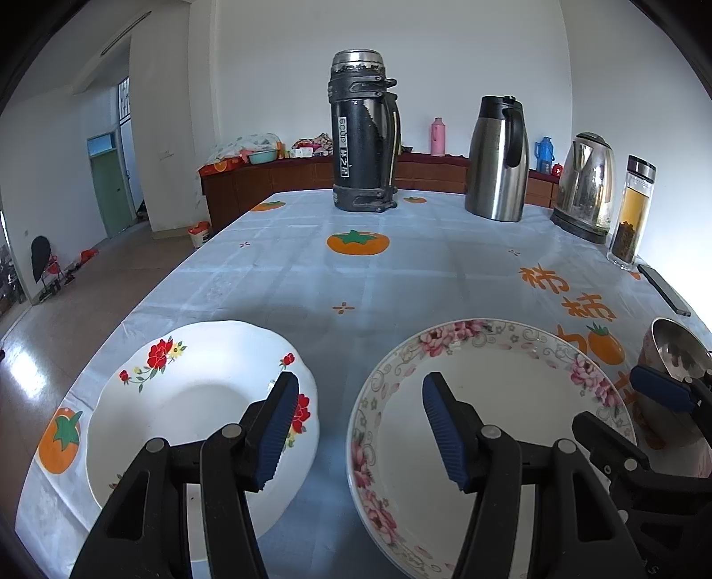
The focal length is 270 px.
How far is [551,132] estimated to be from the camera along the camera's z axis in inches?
67.37

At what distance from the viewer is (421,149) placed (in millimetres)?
2117

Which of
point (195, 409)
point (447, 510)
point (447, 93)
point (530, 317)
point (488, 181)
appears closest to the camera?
point (447, 510)

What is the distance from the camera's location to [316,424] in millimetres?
127

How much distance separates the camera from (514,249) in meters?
0.365

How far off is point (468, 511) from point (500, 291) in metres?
0.231

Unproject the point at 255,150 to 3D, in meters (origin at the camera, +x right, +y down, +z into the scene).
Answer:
(-0.965, -1.448, 2.105)

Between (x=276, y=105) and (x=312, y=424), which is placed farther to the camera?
(x=276, y=105)

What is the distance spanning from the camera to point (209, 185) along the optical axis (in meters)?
2.138

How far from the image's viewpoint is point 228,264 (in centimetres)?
34.7

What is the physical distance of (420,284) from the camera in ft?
0.941

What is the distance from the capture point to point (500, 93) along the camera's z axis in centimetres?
163.4

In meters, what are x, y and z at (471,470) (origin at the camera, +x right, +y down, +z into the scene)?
(0.031, 0.046, 0.062)

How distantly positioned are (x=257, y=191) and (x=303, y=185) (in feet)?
1.456

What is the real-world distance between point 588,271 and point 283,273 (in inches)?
17.68

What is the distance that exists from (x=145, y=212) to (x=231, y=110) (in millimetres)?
3537

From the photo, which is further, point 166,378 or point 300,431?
point 166,378

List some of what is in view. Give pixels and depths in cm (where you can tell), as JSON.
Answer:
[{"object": "pink-flowered plate", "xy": [512, 401], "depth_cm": 15.7}, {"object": "steel bowl", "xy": [677, 348]}, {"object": "glass tea bottle", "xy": [632, 214]}, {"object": "black thermos", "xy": [363, 134], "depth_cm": 42.0}, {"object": "steel carafe", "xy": [499, 161], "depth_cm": 41.4}, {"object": "electric kettle", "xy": [583, 187]}]
